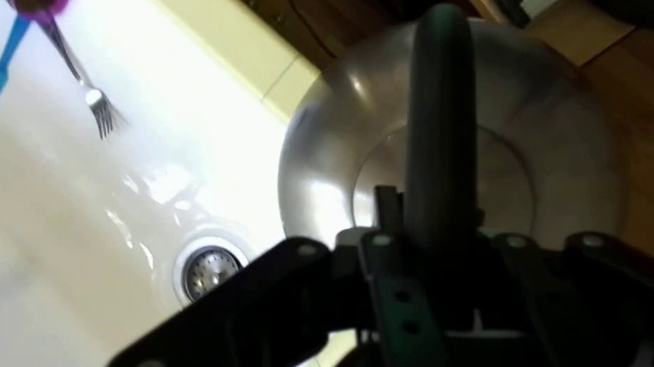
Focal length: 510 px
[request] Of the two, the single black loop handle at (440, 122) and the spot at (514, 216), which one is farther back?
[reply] spot at (514, 216)
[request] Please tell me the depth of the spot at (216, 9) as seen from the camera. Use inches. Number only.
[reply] 17.4
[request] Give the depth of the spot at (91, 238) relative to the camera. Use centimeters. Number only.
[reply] 68.8
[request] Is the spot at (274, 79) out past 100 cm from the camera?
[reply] no
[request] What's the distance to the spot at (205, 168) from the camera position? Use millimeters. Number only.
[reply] 647
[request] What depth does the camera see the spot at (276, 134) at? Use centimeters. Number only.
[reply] 46.8
